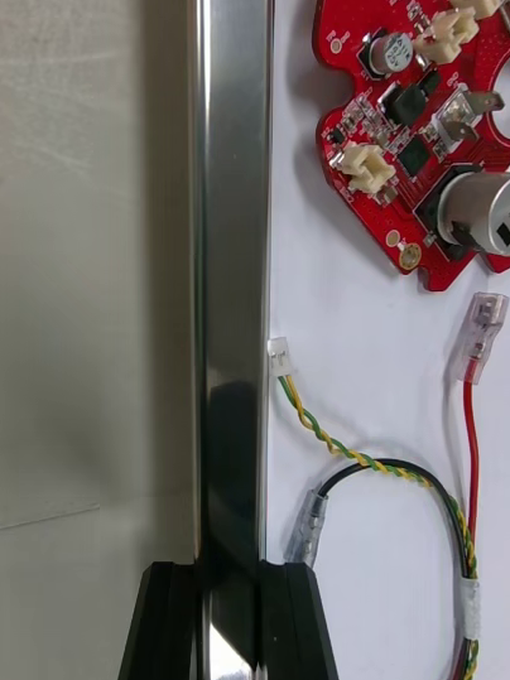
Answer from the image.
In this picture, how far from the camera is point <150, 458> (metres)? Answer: 0.118 m
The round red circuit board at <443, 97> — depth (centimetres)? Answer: 11.7 cm
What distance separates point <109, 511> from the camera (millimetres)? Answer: 118 mm
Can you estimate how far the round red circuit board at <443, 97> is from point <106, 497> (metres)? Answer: 0.123 m
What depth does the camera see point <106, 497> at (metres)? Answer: 0.117 m
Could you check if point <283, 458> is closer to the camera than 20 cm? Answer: yes
